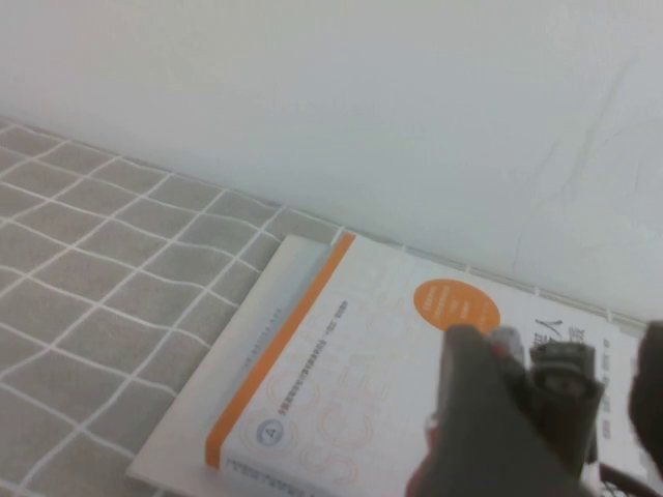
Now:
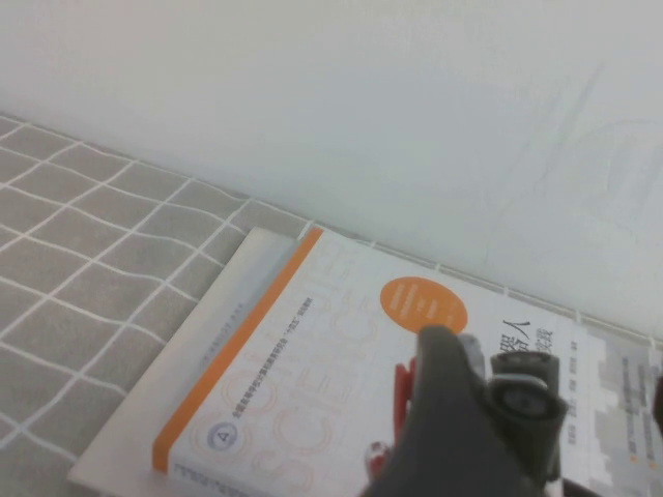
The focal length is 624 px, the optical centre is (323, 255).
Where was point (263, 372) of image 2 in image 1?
[305, 371]
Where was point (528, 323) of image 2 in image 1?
[560, 322]
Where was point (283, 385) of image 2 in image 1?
[324, 384]
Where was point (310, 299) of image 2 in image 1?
[346, 302]
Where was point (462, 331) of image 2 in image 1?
[497, 327]
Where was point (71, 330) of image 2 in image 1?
[122, 336]
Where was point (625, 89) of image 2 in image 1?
[649, 91]
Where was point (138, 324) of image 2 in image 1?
[183, 329]
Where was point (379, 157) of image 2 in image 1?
[408, 164]
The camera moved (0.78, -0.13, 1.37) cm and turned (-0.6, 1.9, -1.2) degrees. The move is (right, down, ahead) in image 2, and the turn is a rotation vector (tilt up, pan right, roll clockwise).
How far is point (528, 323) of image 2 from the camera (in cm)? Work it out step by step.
Same point in image 1: (560, 322)
Lens distortion: small
Corrected for the turn = (560, 322) rotated by (0.6, -1.9, 1.2) degrees = (535, 319)
Disparity in x = 535 - 528 = 7 px, too small to triangulate
Depth by eye ~ 37.0 cm
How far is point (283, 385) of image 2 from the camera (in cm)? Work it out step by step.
Same point in image 1: (324, 384)
Lens distortion: small
Corrected for the turn = (324, 384) rotated by (0.6, -1.9, 1.2) degrees = (301, 377)
Disparity in x = 301 - 283 = 18 px
Pixels from centre = 301 - 323 = -22 px
Depth = (focal length * move right - pixels from centre * move ahead) / disparity = (624 * 0.78 - (-22) * 1.37) / 18 = (486.72 - (-30.14)) / 18 = 516.86 / 18 = 28.7 cm
